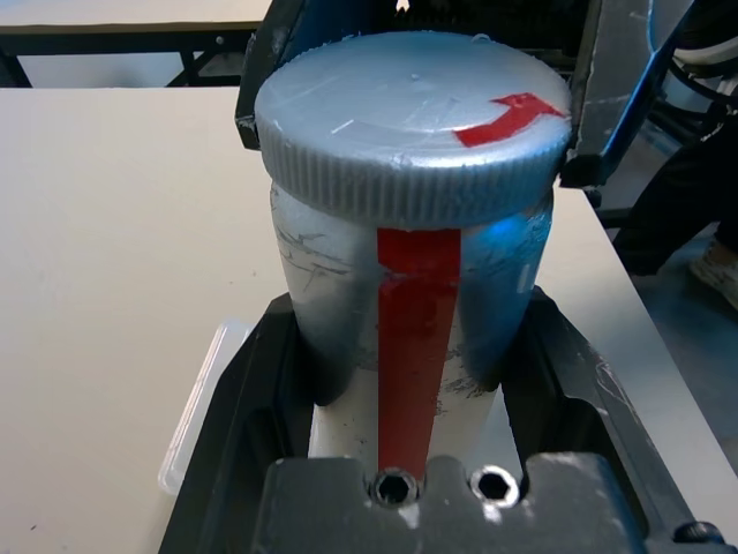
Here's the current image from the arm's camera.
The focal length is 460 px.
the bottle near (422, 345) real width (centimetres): 4.8
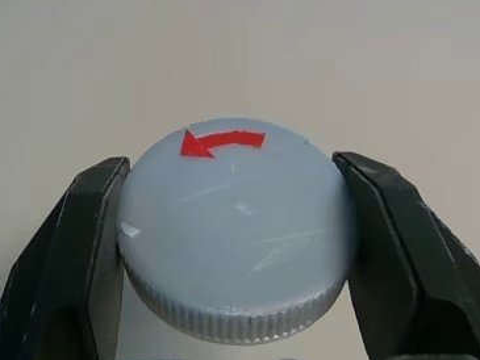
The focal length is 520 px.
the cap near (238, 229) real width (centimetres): 4.8
